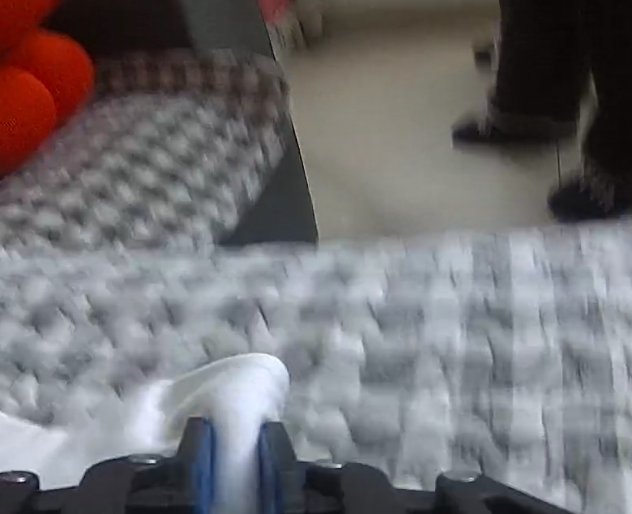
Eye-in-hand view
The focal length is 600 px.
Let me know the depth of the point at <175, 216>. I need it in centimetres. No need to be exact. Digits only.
49
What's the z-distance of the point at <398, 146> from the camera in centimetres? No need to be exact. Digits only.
126
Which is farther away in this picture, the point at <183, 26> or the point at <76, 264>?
point at <183, 26>
